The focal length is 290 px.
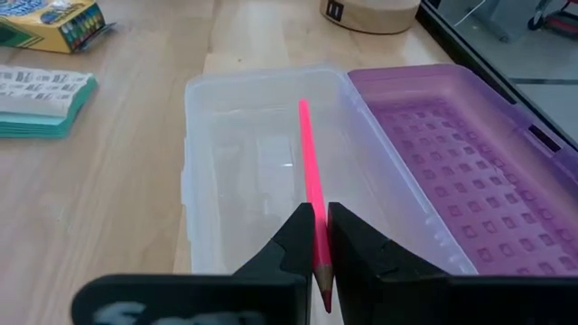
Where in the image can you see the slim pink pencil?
(310,181)

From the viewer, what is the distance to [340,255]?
0.08 metres

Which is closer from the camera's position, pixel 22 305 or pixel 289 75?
pixel 22 305

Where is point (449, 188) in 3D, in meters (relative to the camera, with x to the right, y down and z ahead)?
(0.120, 0.018, 0.220)

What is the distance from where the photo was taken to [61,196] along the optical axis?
19.5 centimetres

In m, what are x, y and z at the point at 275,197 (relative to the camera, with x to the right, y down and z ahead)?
(-0.010, 0.023, 0.206)

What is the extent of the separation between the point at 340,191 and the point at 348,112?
69mm

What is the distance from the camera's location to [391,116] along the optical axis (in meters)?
0.27

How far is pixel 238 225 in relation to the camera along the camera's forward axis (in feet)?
0.62

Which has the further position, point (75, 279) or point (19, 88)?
point (19, 88)

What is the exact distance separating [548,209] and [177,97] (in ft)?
1.03

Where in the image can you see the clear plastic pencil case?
[262,171]

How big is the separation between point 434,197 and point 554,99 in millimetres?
2338

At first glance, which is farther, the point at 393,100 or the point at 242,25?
the point at 242,25

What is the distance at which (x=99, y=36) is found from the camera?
327 millimetres

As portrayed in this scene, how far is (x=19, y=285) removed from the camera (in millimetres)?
157

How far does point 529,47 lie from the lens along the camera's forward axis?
92.39 inches

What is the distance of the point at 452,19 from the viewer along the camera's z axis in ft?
8.54

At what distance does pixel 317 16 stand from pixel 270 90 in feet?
0.75
